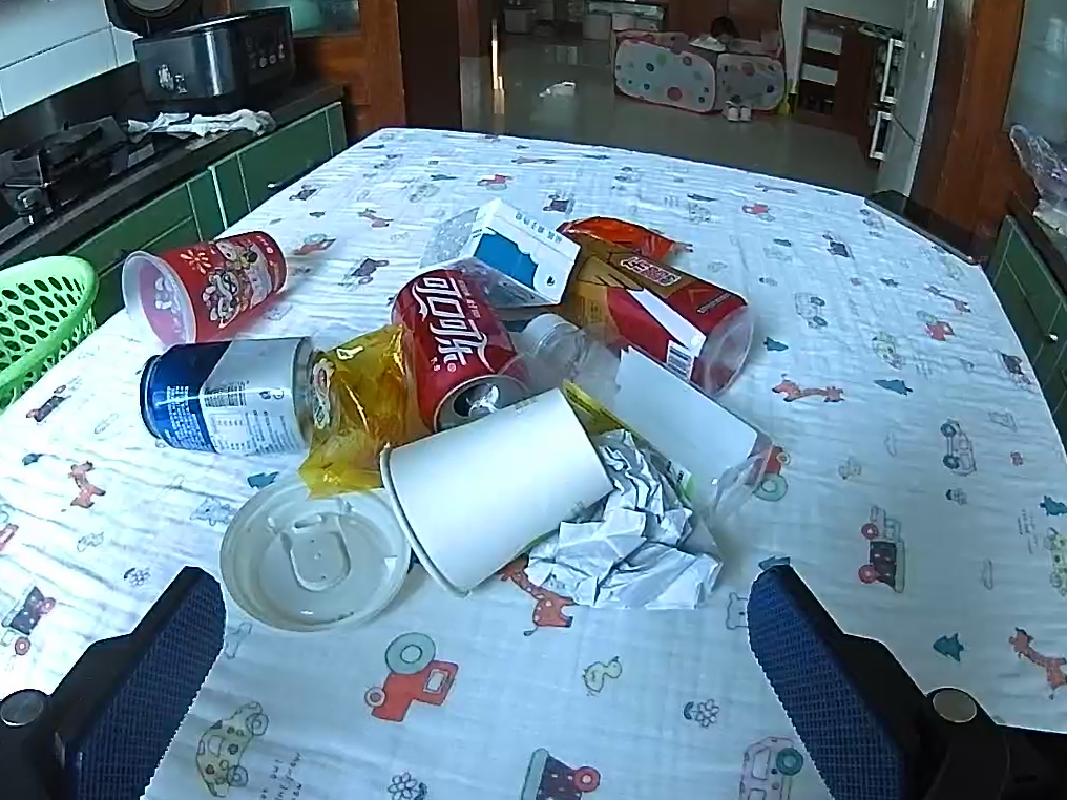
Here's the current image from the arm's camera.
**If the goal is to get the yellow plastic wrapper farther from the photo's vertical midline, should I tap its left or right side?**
right

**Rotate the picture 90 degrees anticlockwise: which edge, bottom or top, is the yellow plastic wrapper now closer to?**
bottom

